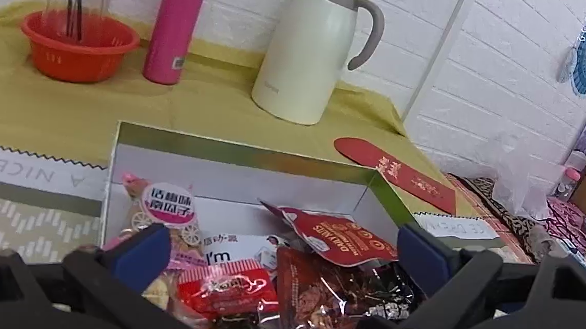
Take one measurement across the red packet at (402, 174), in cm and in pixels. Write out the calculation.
True span ≈ 23.3 cm
Opposite edges: (337, 138), (455, 204)
Span in pixels = √((455 − 337)² + (204 − 138)²) = 135 px
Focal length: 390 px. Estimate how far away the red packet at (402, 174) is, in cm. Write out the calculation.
Distance from the camera = focal length × true span ÷ span in pixels = 390 × 23.3 ÷ 135 = 67.3 cm
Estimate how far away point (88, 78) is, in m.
0.47
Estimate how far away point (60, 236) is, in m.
0.26
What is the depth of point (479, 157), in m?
1.04
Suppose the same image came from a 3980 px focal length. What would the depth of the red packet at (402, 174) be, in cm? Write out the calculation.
Distance from the camera = focal length × true span ÷ span in pixels = 3980 × 23.3 ÷ 135 = 686.9 cm
